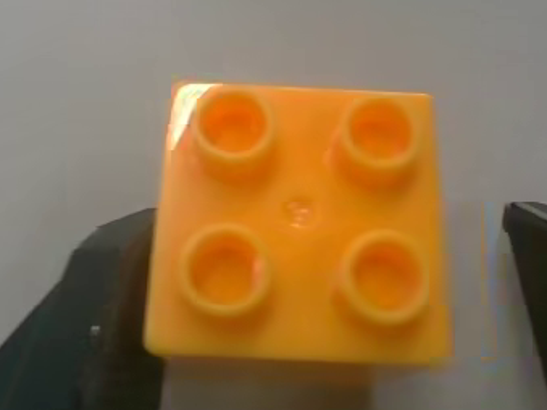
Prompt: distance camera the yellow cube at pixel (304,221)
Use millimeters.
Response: 78 mm

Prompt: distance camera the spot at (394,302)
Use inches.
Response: 2.9 in

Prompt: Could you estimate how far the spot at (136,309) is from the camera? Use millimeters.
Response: 79 mm

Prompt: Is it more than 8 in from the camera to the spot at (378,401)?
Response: No

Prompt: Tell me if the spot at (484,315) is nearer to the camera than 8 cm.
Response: No

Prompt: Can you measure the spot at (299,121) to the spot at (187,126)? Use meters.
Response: 0.014 m

